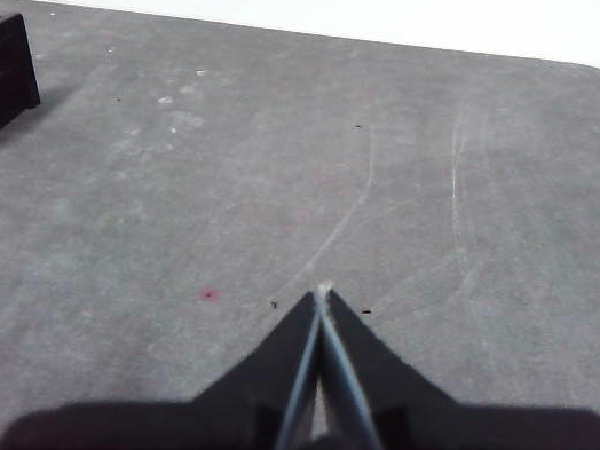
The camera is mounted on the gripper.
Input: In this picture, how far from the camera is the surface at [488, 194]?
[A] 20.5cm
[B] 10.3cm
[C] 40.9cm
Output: [C] 40.9cm
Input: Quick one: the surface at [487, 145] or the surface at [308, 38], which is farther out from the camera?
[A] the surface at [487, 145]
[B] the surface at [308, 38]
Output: [B] the surface at [308, 38]
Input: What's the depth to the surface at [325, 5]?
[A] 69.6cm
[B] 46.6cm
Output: [A] 69.6cm
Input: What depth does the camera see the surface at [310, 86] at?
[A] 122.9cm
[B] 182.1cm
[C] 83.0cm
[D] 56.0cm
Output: [D] 56.0cm
